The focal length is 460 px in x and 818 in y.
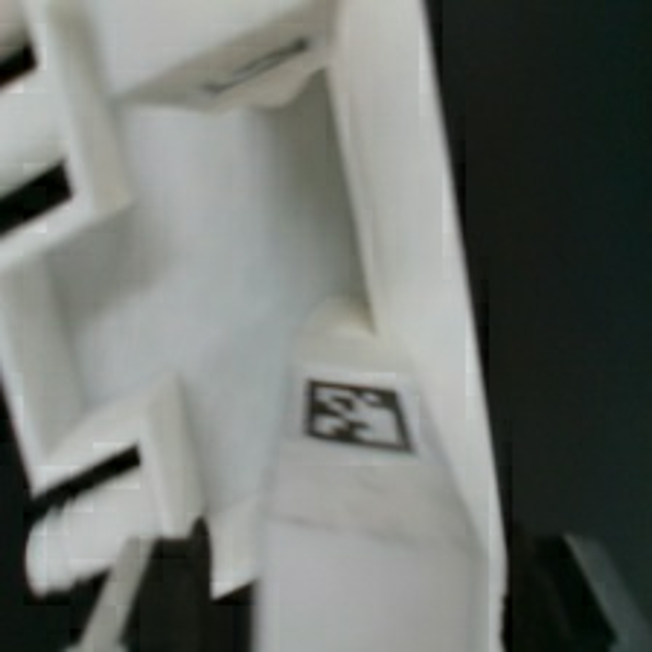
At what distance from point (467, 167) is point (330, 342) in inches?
2.32

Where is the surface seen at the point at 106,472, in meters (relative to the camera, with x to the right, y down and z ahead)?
(-0.075, 0.029, 0.155)

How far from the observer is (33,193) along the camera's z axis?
14.4 cm

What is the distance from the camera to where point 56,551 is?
0.14 m

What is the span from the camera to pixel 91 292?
0.485 feet

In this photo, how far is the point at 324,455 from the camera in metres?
0.08

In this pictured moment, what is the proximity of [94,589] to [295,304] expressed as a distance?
92mm

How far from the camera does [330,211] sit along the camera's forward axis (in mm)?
145

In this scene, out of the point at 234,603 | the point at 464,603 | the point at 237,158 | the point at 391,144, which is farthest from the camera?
the point at 234,603

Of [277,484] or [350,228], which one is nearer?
[277,484]

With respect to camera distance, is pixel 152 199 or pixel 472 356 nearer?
pixel 472 356

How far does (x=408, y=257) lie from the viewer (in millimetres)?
120

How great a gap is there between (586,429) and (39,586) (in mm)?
179

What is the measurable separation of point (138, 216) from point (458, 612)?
120 mm

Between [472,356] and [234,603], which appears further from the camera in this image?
[234,603]

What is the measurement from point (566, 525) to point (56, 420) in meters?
0.17

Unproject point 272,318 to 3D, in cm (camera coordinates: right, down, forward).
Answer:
(-1.9, 0.0, 15.0)

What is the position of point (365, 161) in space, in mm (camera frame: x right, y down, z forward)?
(9, -23, 118)

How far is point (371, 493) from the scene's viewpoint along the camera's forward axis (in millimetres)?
72

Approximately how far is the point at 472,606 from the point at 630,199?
0.12 metres

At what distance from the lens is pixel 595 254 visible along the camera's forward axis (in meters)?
0.15

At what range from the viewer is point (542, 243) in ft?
0.49

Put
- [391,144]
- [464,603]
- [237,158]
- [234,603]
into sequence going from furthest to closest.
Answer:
[234,603]
[237,158]
[391,144]
[464,603]
